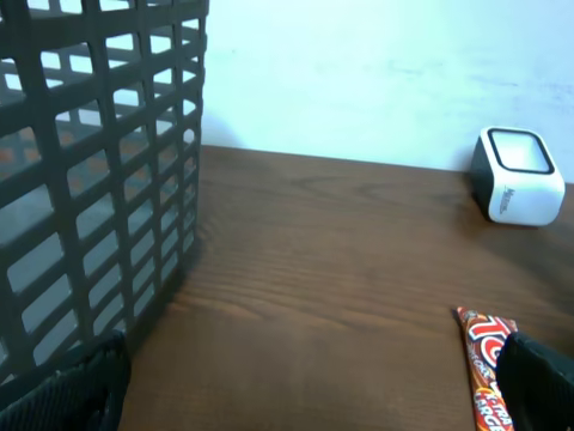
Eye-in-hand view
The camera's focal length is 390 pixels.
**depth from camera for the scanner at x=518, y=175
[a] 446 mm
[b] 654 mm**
a

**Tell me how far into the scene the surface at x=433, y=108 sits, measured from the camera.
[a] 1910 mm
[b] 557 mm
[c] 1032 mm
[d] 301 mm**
b

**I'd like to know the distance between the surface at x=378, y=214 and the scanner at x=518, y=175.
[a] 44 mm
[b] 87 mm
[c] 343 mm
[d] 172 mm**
d

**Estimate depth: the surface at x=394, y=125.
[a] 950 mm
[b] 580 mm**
b

